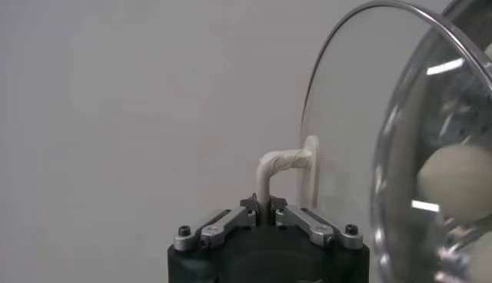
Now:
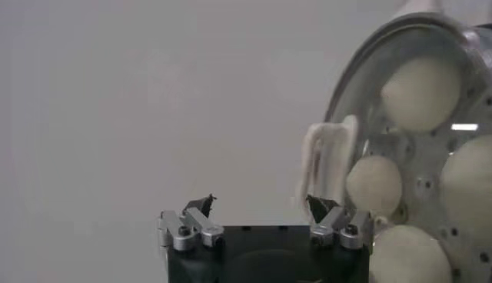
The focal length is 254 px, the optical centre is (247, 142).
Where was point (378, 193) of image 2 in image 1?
[468, 188]
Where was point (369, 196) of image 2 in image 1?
[454, 192]
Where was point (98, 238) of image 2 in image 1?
[129, 229]
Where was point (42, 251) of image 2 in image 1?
[77, 236]
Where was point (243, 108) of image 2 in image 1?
[287, 101]
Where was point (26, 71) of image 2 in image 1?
[79, 58]
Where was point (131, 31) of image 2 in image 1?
[178, 20]
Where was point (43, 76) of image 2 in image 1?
[93, 63]
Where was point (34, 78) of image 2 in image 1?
[86, 65]
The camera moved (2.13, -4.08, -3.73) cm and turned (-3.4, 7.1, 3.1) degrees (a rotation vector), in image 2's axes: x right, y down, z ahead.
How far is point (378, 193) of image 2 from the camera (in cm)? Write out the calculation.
In image 1: (468, 188)
Lens distortion: small
Corrected for the turn = (468, 188) rotated by (3.4, -7.1, -3.1) degrees = (418, 159)
Parallax in x = 418 − 378 = 40 px
Pixels from centre = 418 − 247 = 171 px
Depth = (focal length × move right − pixels from centre × move ahead) / parallax = (254 × 2.13 − 171 × (-3.73)) / 40 = (541.02 − (-637.83)) / 40 = 1178.85 / 40 = 29.5 cm
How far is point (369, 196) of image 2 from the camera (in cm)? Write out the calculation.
In image 1: (454, 192)
Lens distortion: small
Corrected for the turn = (454, 192) rotated by (3.4, -7.1, -3.1) degrees = (407, 164)
Parallax in x = 407 − 369 = 38 px
Pixels from centre = 407 − 247 = 160 px
Depth = (focal length × move right − pixels from centre × move ahead) / parallax = (254 × 2.13 − 160 × (-3.73)) / 38 = (541.02 − (-596.8)) / 38 = 1137.82 / 38 = 29.9 cm
